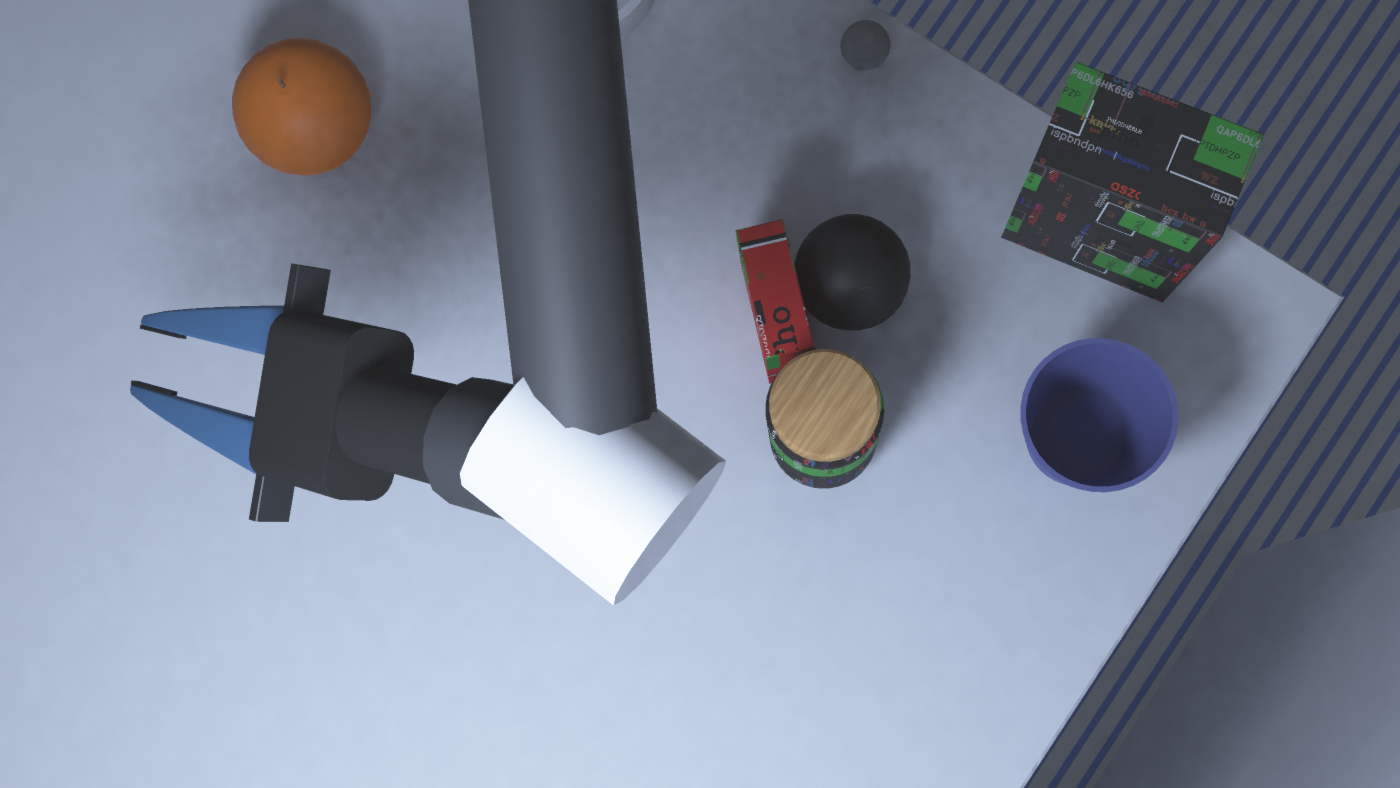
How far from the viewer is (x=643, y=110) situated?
3.453 ft

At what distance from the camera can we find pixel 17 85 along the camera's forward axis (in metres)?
1.081

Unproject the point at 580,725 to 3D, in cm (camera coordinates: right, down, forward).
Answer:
(-6.8, 19.0, 99.4)

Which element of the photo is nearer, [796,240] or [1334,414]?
[796,240]

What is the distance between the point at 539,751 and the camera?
99.3cm

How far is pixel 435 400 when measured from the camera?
72.9cm

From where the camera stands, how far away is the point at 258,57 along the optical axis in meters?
1.004

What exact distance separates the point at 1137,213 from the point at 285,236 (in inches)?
19.80

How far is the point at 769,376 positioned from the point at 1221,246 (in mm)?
277

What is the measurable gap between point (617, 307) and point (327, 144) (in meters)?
0.407

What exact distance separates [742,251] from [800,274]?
0.148 ft

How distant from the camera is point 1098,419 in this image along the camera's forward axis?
1.000 meters

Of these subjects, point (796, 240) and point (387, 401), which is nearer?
point (387, 401)

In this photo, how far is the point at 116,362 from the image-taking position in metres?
1.047

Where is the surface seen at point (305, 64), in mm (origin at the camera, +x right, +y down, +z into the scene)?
(-226, -189, 995)

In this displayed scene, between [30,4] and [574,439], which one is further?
[30,4]

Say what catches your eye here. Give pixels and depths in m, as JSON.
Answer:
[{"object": "box", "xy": [1131, 183], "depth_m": 0.872}, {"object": "cup", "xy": [1098, 415], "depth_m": 1.001}]

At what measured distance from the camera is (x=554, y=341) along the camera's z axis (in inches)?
25.83
